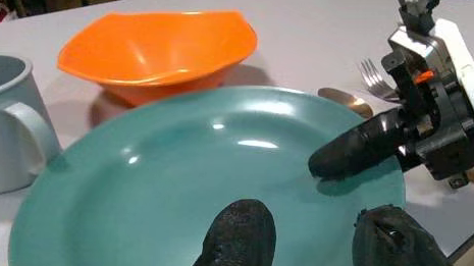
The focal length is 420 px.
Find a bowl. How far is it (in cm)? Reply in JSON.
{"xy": [158, 49], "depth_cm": 42.4}
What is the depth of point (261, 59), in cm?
46.6
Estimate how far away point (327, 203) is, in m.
0.260
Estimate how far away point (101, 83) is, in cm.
30.4
